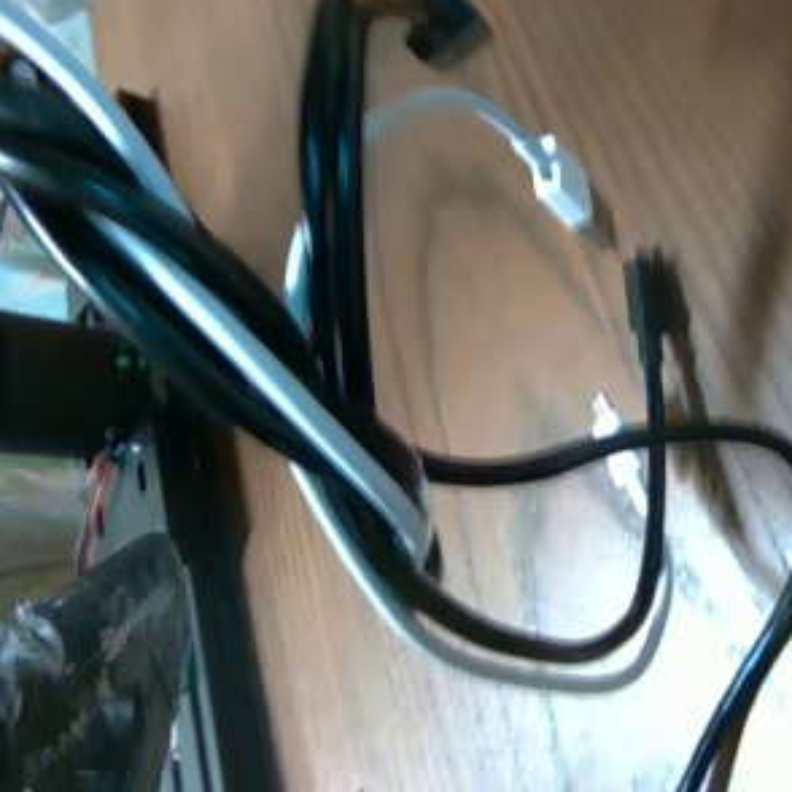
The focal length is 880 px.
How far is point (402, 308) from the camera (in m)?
0.33
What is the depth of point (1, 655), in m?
0.07
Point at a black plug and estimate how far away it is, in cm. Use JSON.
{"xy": [445, 36], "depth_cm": 34.4}
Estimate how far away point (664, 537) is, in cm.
23.3
